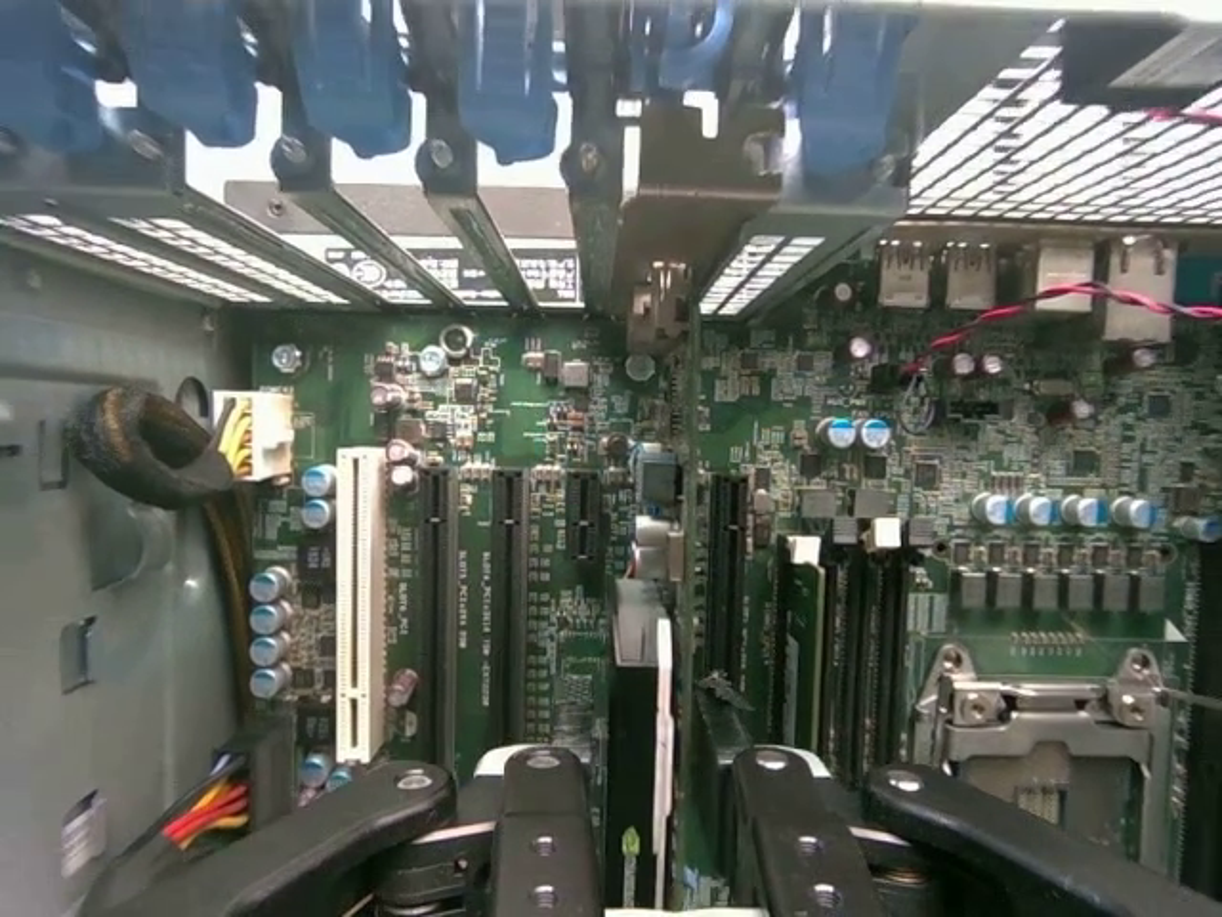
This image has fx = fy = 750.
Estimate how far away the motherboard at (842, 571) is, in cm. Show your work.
Real size: about 27.1 cm
Edge pixels: (253, 613), (1196, 546)
Size in the image = sqrt((1196 - 253)^2 + (613 - 546)^2) = 945 px
Depth = focal length * real size / size in the image = 750 * 27.1 / 945 = 21.5 cm
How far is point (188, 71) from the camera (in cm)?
9.1
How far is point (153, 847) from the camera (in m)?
0.167
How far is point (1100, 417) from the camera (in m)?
0.215
